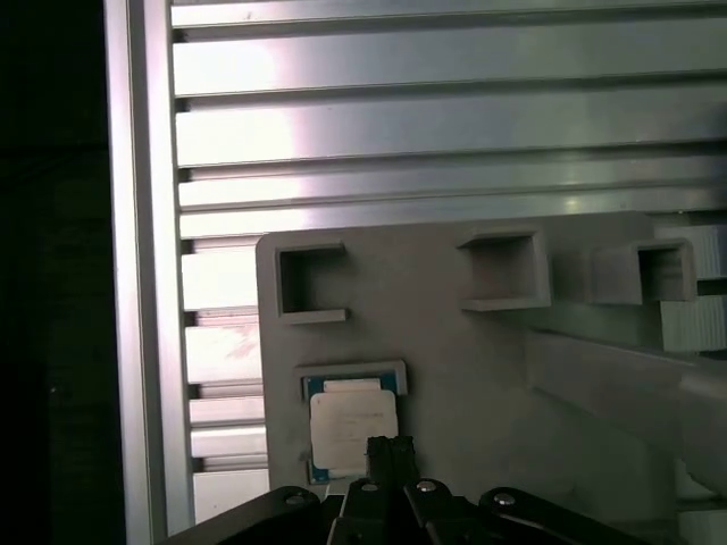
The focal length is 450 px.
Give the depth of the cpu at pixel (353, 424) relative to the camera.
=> about 22.4 cm
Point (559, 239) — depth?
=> about 24.5 cm
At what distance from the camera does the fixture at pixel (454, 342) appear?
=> about 24.1 cm
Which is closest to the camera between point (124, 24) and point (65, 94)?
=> point (124, 24)
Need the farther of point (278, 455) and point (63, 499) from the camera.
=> point (63, 499)
